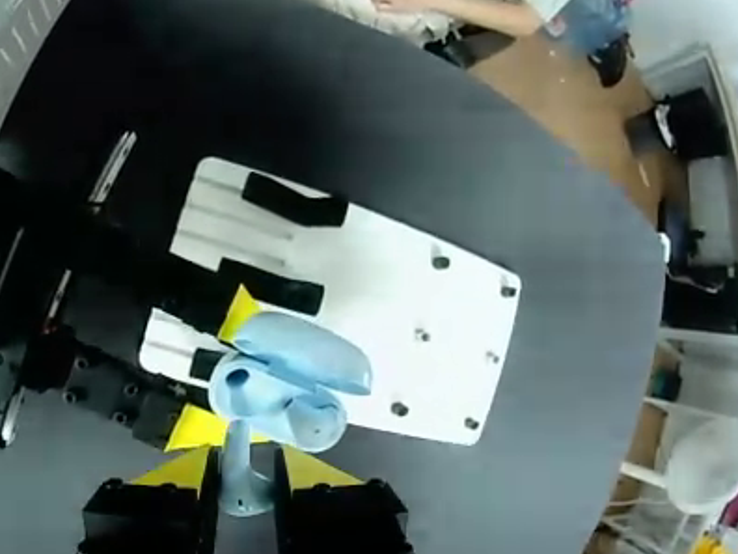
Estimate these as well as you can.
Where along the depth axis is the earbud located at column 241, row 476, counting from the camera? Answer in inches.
approx. 3.4 in
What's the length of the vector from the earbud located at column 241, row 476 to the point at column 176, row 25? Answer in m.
approx. 0.338 m
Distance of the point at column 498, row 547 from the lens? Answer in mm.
approx. 369 mm
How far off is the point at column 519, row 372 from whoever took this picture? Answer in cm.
approx. 36.9 cm
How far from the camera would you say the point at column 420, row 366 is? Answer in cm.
approx. 31.4 cm
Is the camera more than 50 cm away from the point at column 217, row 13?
no
